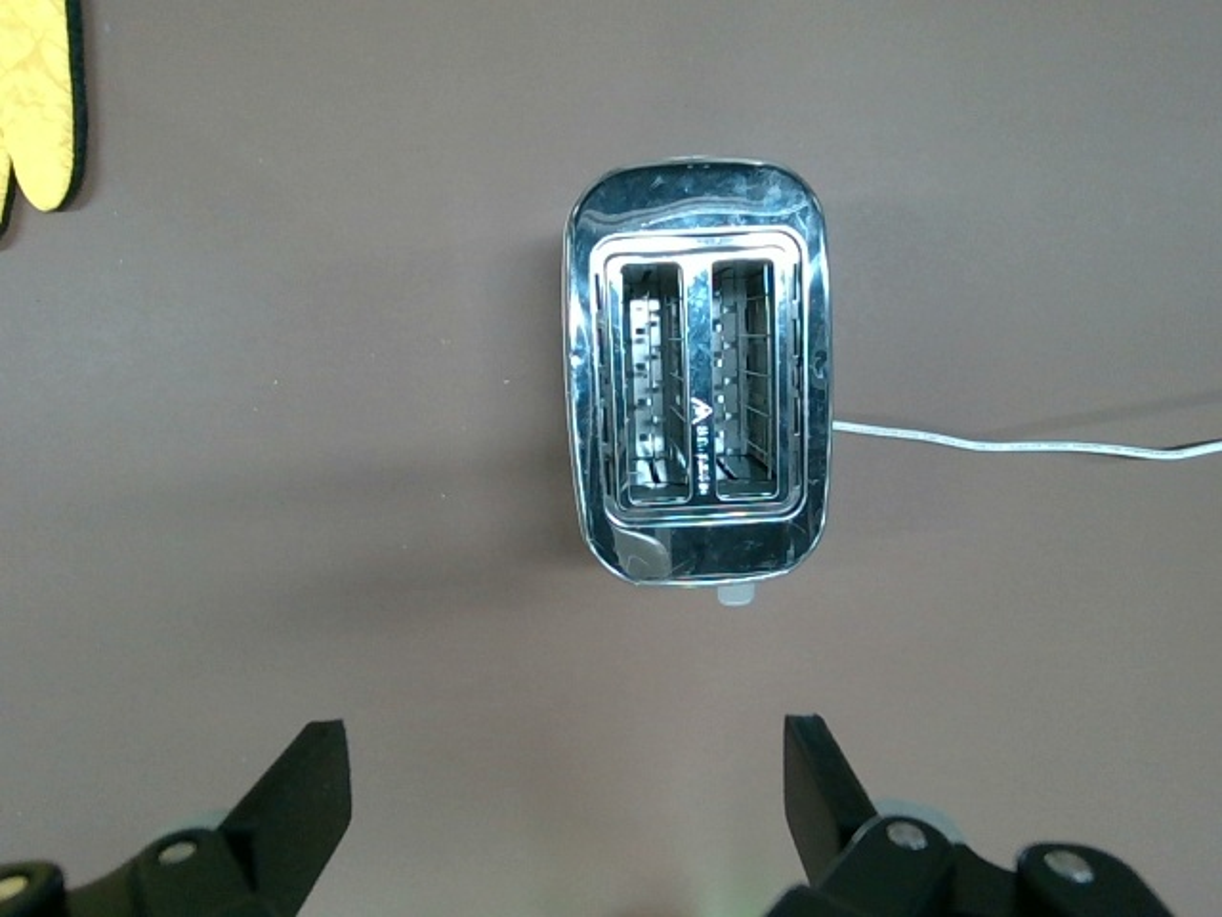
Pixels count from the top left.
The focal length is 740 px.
Does the toaster at (699,375) measure less than 27 centimetres from side to side?
Answer:
yes
Guess how far the toaster at (699,375) is from the lens. Answer in cm. A rough figure will do. Don't use digits.
Answer:
forty-three centimetres
The toaster at (699,375): how long, in cm? A rough figure will do. Don't use digits.
Answer:
twenty-five centimetres
